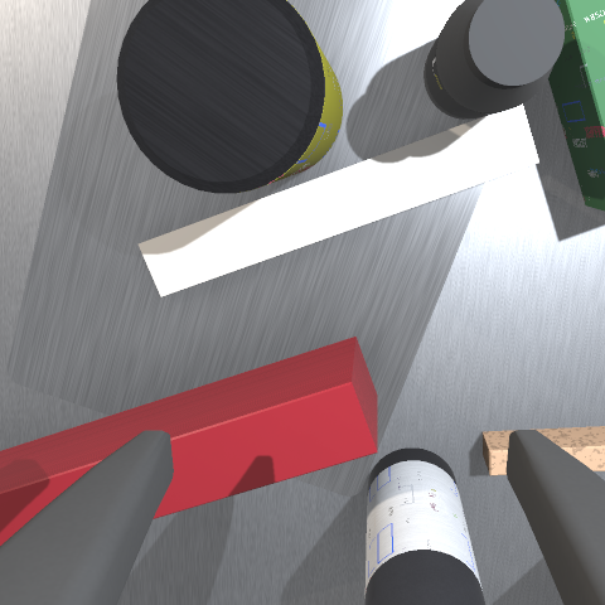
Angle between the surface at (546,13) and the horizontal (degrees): 0
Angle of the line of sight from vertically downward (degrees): 15
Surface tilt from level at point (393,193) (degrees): 0
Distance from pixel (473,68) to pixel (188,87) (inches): 3.7
